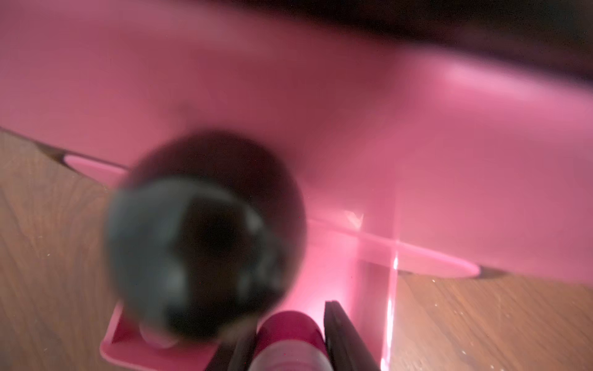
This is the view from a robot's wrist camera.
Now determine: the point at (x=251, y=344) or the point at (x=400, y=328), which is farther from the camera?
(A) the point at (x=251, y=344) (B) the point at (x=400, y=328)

B

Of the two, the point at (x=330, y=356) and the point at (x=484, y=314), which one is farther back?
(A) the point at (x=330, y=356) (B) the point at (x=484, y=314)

B

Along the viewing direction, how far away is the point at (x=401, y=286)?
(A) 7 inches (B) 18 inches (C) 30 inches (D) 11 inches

A

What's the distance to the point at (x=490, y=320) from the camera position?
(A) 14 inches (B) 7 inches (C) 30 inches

B

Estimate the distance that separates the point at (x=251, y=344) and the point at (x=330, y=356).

1 inch

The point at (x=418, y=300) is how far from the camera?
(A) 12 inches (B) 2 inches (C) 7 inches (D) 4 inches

C

